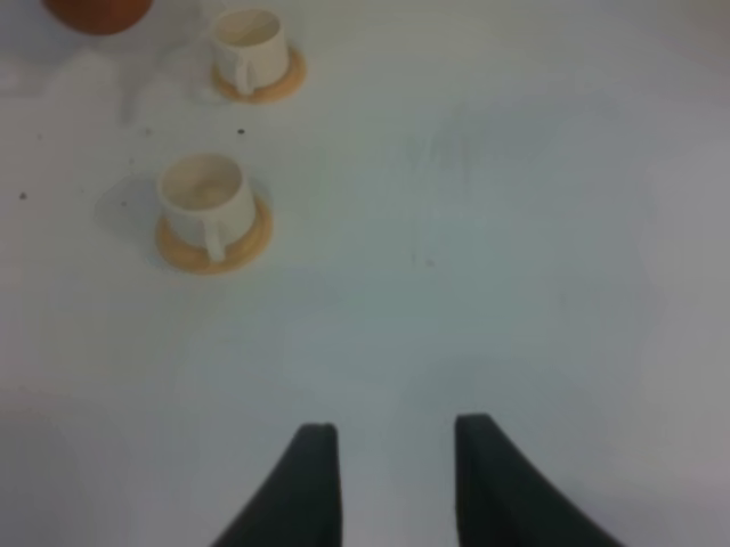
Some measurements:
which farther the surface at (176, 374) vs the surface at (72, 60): the surface at (72, 60)
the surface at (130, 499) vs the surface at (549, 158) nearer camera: the surface at (130, 499)
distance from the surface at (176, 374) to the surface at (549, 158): 12.7 inches
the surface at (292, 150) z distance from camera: 21.5 inches
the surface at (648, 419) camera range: 15.8 inches
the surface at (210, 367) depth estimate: 16.8 inches
